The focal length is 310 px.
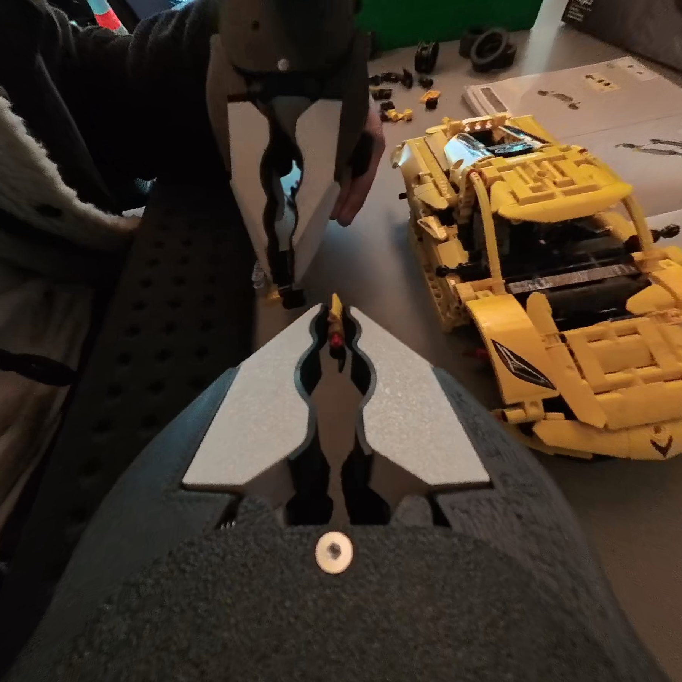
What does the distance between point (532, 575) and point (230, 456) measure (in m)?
0.059

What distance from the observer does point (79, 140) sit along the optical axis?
24.6 cm

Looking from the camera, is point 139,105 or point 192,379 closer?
point 192,379

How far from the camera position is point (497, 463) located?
2.65 inches

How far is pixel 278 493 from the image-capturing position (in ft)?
0.227

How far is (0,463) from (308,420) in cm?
25.8

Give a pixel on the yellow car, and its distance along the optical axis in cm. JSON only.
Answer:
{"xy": [548, 292], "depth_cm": 16.3}

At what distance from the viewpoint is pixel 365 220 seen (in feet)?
0.904

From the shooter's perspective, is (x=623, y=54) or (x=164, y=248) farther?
(x=623, y=54)

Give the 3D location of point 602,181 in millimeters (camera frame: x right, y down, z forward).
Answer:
(139, -85, 164)

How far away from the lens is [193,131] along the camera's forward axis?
0.278 metres

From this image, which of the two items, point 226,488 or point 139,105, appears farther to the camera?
point 139,105

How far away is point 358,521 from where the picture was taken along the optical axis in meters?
0.154

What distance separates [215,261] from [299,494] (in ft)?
0.588

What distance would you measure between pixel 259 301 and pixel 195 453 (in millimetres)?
182

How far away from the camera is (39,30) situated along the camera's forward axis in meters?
0.217

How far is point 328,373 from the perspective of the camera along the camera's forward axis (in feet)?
0.657

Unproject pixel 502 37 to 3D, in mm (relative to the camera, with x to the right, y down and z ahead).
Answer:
(197, -370, 375)
